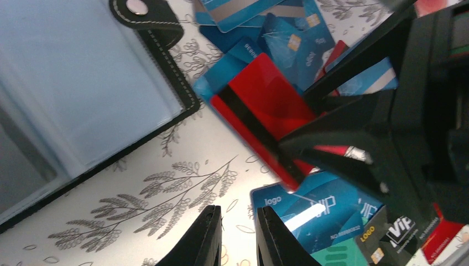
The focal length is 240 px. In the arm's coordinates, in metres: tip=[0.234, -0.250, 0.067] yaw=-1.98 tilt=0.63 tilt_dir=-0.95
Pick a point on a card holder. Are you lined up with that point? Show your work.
Card holder: at (72, 83)
Spot straight below the gripper: (207, 195)
Error right in the image ≈ -0.074 m
Error up in the image ≈ 0.064 m
Image right, in the arm's axes = (cos(yaw), sin(yaw)) = (cos(-1.98), sin(-1.98)) = (-0.398, -0.917)
Image up, in the arm's axes = (-sin(yaw), cos(yaw)) = (0.917, -0.398)
Move = error right × image right + error up × image up = -0.074 × (-0.398, -0.917) + 0.064 × (0.917, -0.398) = (0.088, 0.042) m
Goal = tip + move = (0.234, -0.250) + (0.088, 0.042) = (0.322, -0.208) m
Distance to move = √(0.088² + 0.042²) = 0.098 m
Lined up (within 0.02 m)? 0.098 ≥ 0.02, so no
